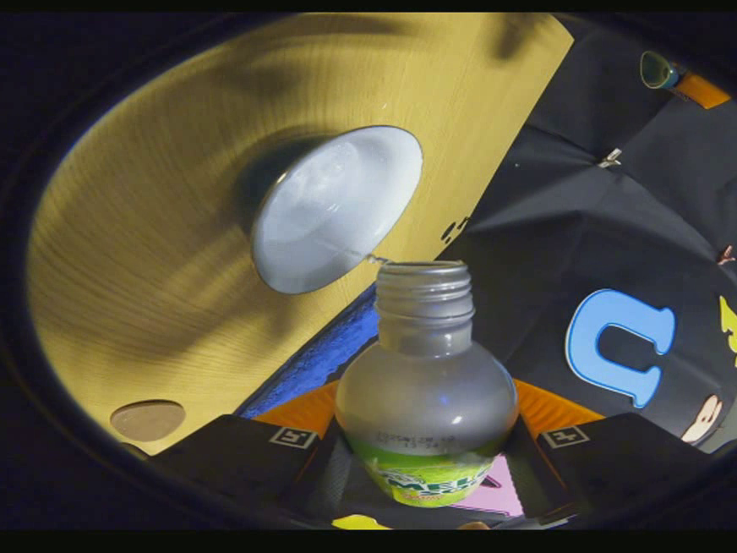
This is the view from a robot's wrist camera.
Prompt: Give an estimate of the distance between the bottle located at (x=426, y=373) and the point at (x=611, y=446). (Unit: metres)
Response: It comes to 0.070 meters.

Prompt: How much distance separates the camera from the bottle located at (x=426, y=373), in metres?
Response: About 0.082 meters from the camera.

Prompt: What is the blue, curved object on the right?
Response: It is a blue letter U, seen tilted on its side.

Prompt: Next, the distance between the point at (x=547, y=415) and the point at (x=451, y=332). (Unit: metres)
Response: ~0.058 meters

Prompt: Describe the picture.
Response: A fisheye gripper-camera view shows a clear bottle with a green label held between the dark jaws, near a white bowl on a wood-grain surface, with a blue letter and other small items on black material to the right.

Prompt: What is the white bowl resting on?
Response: A light wood-grain surface.

